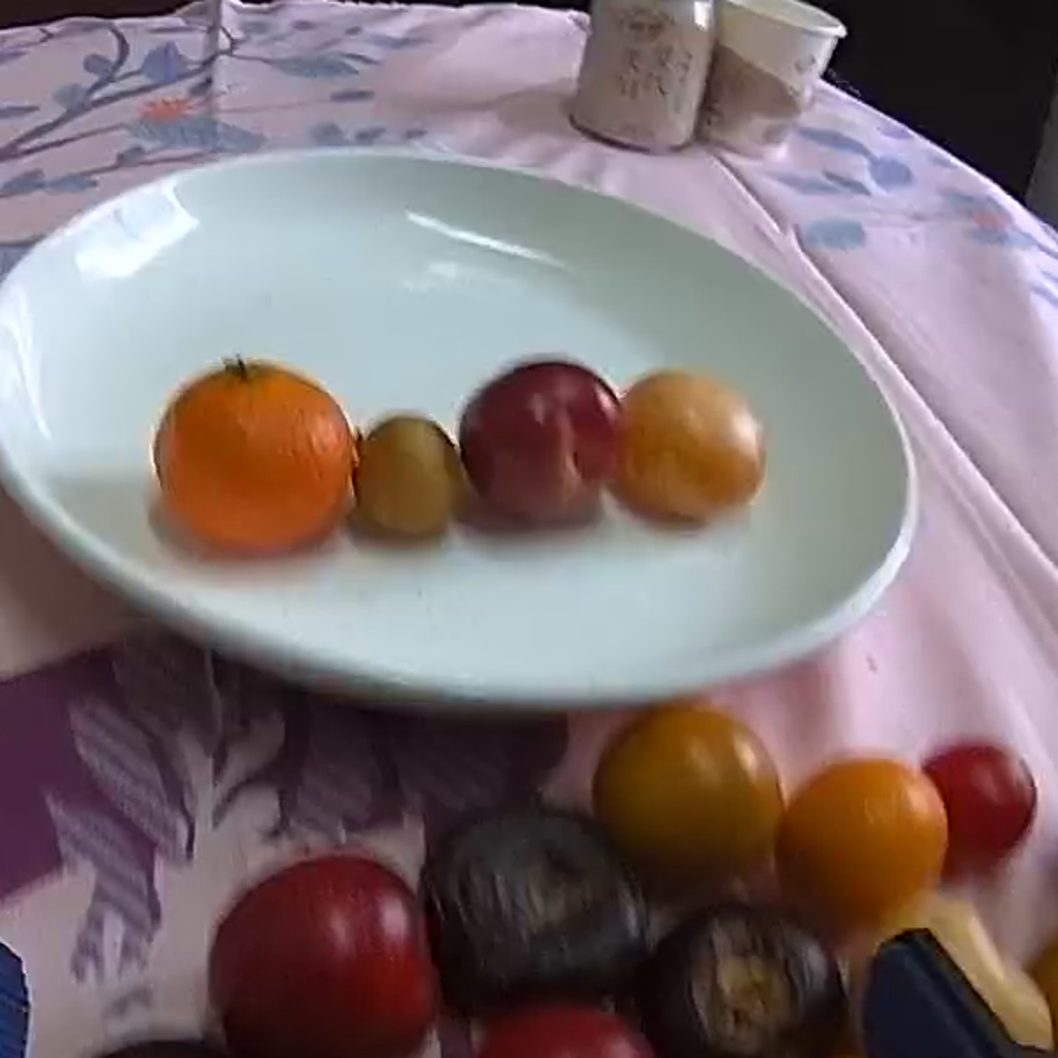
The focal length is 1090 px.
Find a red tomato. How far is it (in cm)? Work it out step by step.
Position in the image: (319, 962)
Edge pixels: (208, 995), (429, 946)
Size in the image = √((429 − 208)² + (995 − 946)²) = 226 px
Real size ≈ 3.6 cm
Depth = focal length × real size ÷ size in the image = 1090 × 3.6 ÷ 226 = 17.4 cm
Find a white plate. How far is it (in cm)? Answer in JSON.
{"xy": [143, 233], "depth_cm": 31.6}
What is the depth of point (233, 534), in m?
0.24
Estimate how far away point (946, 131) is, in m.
1.33
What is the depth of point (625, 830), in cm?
19.9
